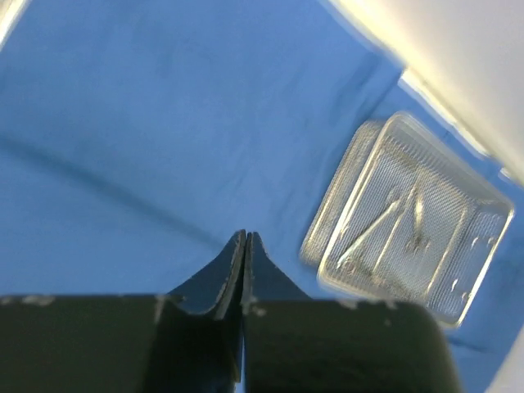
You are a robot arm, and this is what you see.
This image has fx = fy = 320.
Question: Sideways distance, fingertips to the tray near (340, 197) (centimetres)?
Answer: 11.1 centimetres to the right

Question: After a 30 centimetres push forward along its pointing axis, is the end effector still shy of the tray?
Answer: no

